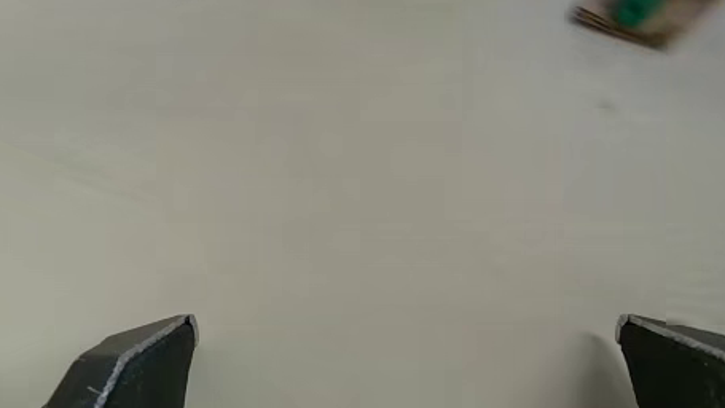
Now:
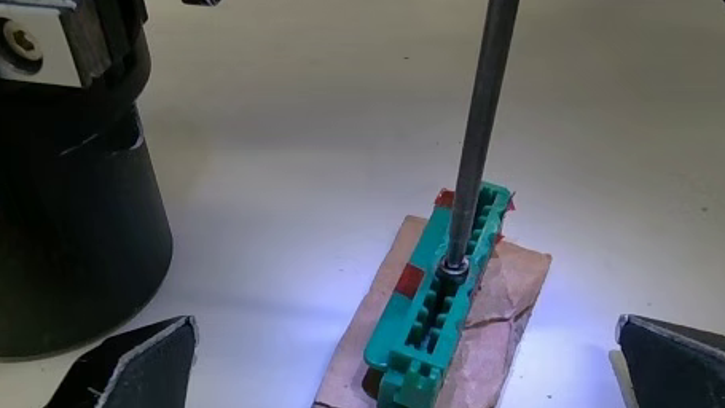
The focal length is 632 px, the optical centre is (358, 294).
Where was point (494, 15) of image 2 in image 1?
out of view
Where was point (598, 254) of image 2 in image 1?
out of view
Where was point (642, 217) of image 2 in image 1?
out of view
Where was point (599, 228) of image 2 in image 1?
out of view
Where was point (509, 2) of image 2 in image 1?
out of view
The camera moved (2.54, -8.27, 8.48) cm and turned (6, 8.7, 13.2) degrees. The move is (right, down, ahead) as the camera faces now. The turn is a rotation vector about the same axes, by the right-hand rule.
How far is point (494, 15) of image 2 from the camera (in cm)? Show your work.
Same point in image 1: out of view, so can't triangulate
Depth ≈ 6.9 cm
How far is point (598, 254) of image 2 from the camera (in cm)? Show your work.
Same point in image 1: out of view, so can't triangulate
Depth ≈ 12.4 cm
